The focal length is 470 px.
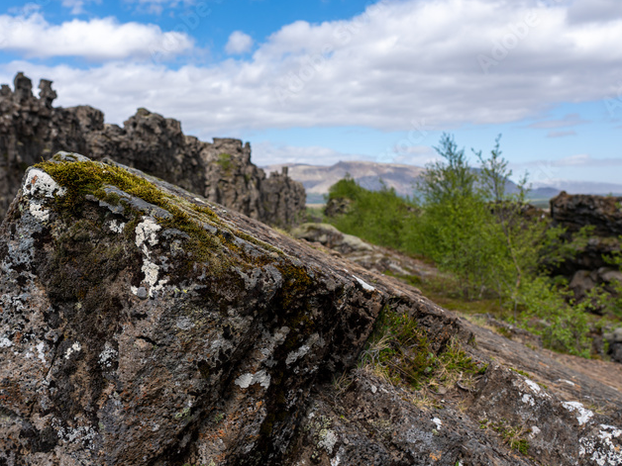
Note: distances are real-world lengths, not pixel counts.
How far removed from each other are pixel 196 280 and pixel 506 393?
4586 millimetres

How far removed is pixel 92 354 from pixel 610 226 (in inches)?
1923

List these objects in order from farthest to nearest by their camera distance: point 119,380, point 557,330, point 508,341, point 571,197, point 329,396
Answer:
point 571,197 > point 557,330 > point 508,341 > point 329,396 > point 119,380

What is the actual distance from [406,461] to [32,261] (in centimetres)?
486

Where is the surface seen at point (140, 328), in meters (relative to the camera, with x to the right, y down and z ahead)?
(-1.81, 1.00, 4.84)

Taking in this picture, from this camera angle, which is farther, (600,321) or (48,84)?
(48,84)

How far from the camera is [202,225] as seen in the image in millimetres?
5281

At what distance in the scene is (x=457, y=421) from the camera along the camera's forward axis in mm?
6140

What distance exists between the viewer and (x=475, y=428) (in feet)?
20.4

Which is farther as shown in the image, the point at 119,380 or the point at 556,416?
the point at 556,416

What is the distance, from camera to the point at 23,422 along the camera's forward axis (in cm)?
507

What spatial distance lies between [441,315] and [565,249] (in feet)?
141

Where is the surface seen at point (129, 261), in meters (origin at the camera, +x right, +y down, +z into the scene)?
(-2.00, 0.31, 5.00)

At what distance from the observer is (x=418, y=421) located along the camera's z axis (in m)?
5.88

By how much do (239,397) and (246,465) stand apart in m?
0.76

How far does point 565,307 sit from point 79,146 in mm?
44995

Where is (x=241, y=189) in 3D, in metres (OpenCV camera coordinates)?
(-9.36, -5.79, 60.90)

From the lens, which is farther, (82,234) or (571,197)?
(571,197)

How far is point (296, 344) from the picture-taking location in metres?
5.62

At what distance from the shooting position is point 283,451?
221 inches

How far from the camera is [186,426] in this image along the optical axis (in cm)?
501

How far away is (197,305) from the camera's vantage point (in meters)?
4.85

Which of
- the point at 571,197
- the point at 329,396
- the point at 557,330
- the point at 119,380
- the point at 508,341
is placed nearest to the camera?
the point at 119,380
